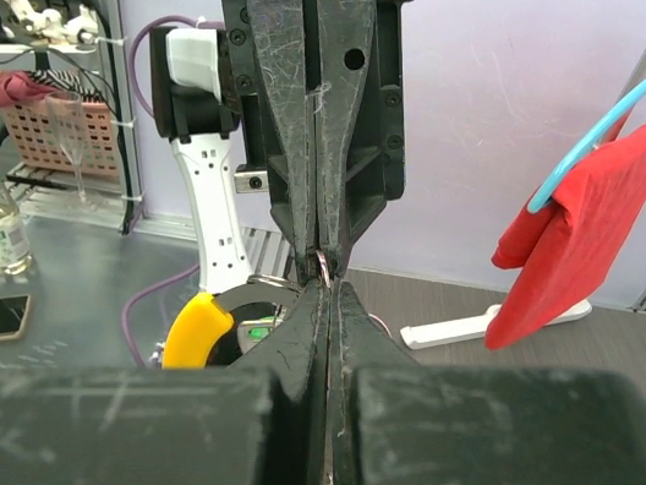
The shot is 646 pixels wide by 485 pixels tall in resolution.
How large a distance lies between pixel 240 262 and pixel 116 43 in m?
0.393

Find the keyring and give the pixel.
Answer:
(322,259)

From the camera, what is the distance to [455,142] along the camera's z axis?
77.5cm

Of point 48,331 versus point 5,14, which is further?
point 5,14

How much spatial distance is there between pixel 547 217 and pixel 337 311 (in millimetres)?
418

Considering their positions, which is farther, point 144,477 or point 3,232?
point 3,232

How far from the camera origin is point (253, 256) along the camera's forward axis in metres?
0.860

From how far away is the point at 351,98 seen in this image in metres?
0.169

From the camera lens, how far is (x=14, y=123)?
92.5 centimetres

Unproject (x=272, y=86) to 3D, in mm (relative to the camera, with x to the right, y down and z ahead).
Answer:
(-18, -56, 171)

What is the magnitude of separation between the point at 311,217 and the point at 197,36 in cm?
35.8

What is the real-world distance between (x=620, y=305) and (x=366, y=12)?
965 millimetres

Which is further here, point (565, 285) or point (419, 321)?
point (419, 321)

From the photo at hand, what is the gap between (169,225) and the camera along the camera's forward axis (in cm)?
89.1

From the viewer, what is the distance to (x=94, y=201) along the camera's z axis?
92.8cm

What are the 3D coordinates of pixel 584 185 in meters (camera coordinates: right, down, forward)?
(0.248, -0.054, 0.445)

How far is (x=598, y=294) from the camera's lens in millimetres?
924

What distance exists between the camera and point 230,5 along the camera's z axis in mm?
187
